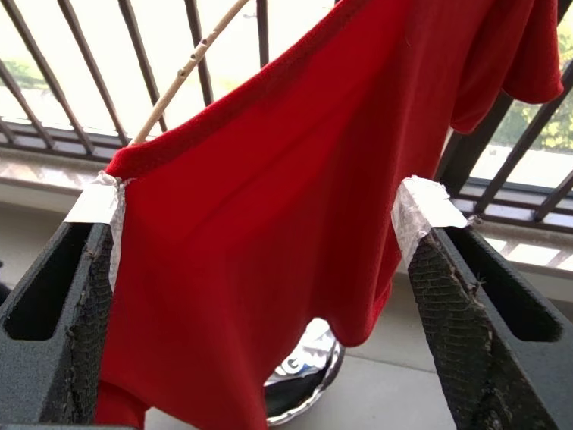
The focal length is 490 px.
Query: Report the depth value at the point at (407,302). Roughly is fine. Reply in plain English.
Result: The point at (407,302) lies at roughly 1.4 metres from the camera.
Query: Depth of the point at (33,215) from the viewer? Roughly is fine. Reply in plain English.
Result: In this image, the depth of the point at (33,215) is roughly 1.6 metres.
Query: Is the camera closer to the point at (399,409) than to the point at (494,168)? (Y/N)
Result: N
Query: Between the point at (315,358) and the point at (422,358), which is at greater depth? Reply in plain English.
Result: Of the pair the point at (315,358) and the point at (422,358), the one farther out is the point at (422,358).
Query: Find the distance between the point at (402,362) and the camera. Roughly is fine. Reply in plain English.
Result: The point at (402,362) has a depth from the camera of 1.3 metres.
